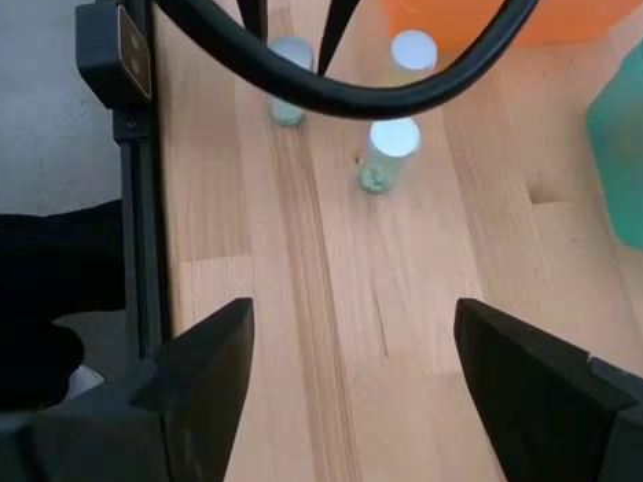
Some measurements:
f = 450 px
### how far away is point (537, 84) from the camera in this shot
Depth: 323 millimetres.

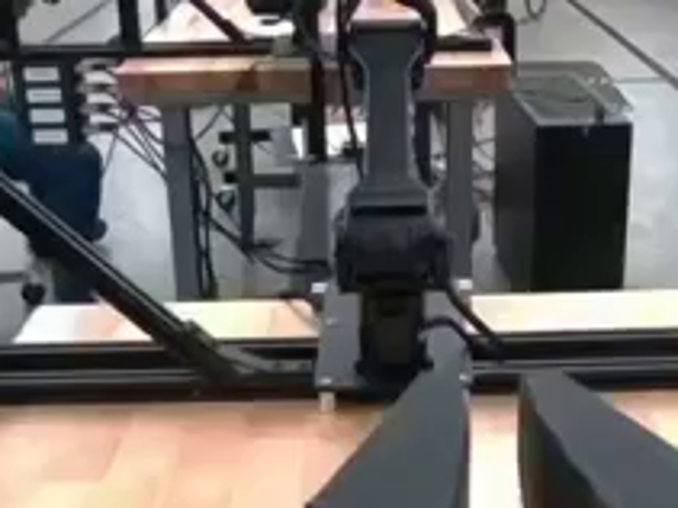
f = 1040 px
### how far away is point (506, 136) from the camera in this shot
Depth: 2478 millimetres.

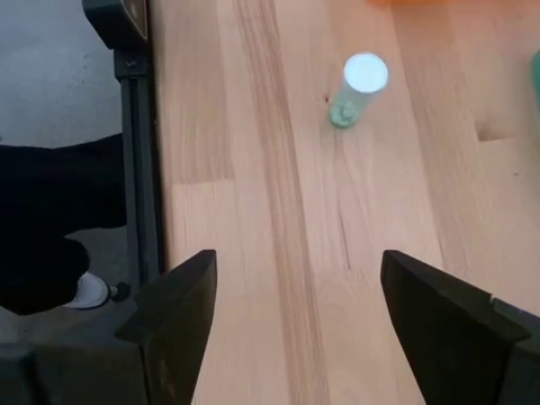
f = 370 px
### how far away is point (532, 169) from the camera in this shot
Depth: 274 millimetres.

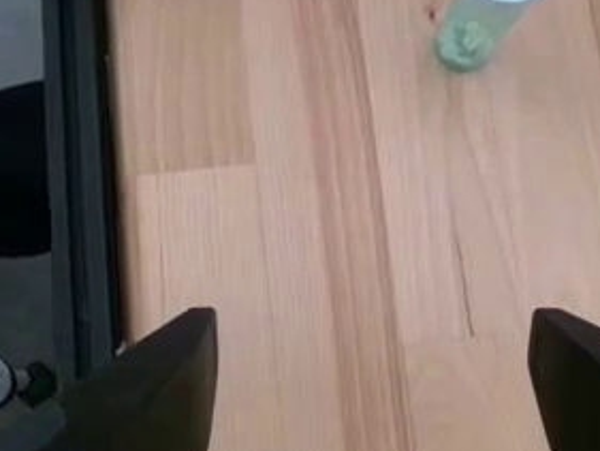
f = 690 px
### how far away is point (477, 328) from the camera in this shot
Depth: 258 millimetres.

